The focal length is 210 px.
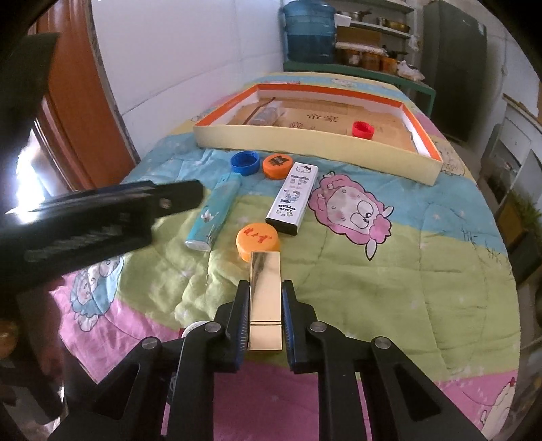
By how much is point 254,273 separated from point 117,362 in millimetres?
121

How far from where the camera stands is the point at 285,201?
0.162 metres

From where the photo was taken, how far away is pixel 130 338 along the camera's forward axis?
111 mm

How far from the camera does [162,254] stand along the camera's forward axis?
0.153 m

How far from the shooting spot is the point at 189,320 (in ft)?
0.392

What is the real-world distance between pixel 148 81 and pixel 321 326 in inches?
15.11

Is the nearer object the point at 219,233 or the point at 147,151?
the point at 219,233

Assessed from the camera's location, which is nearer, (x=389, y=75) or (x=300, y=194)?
(x=300, y=194)

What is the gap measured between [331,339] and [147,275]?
14.0 centimetres

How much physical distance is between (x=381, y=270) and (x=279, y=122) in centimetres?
24.1

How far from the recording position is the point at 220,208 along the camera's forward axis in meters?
0.166

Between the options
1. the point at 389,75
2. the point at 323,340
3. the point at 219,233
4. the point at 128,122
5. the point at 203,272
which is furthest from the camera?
the point at 389,75

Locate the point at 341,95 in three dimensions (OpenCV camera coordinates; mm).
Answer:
(141, -259, 318)

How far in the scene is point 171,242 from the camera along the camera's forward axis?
16.0 centimetres

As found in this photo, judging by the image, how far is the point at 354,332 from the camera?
4.15 inches

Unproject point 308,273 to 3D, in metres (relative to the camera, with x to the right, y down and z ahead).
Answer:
(0.027, 0.027, 0.134)

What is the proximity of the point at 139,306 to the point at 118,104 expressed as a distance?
274mm

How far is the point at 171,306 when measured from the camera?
12.6 centimetres

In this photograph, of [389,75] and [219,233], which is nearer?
[219,233]

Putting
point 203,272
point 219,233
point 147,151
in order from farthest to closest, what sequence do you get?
point 147,151
point 219,233
point 203,272

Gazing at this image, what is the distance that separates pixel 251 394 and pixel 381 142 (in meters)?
0.298

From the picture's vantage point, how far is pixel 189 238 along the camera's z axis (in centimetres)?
15.2

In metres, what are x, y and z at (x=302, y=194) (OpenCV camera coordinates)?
(0.028, -0.031, 0.165)
